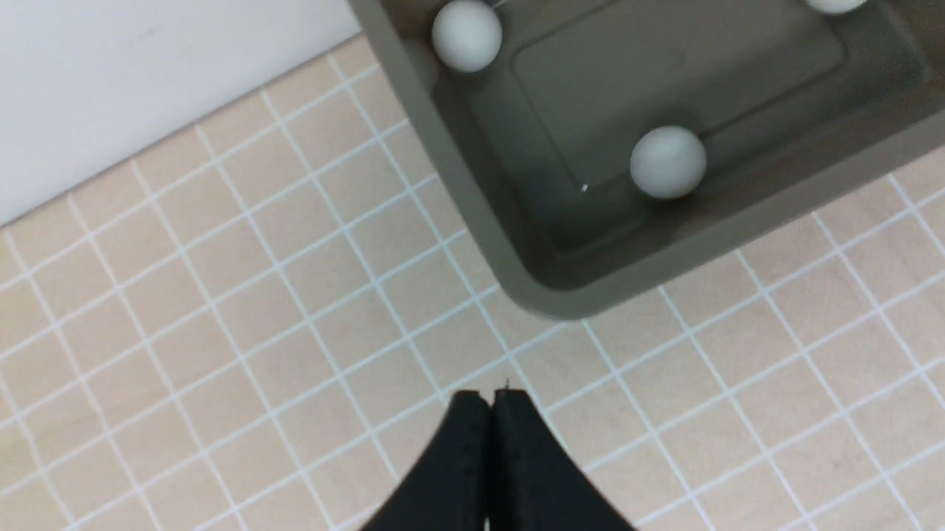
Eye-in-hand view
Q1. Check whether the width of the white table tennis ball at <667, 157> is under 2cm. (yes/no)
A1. no

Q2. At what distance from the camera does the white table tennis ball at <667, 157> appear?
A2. Maybe 35.1cm.

